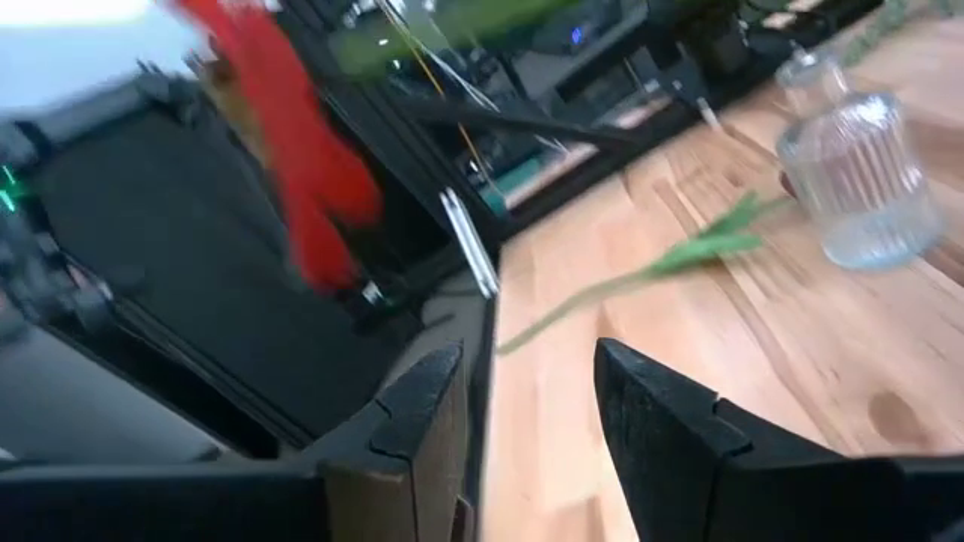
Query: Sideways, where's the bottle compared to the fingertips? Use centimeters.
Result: The TCP must translate sideways to align with the bottle, by 17.5 cm right.
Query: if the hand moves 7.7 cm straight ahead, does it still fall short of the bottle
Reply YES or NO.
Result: YES
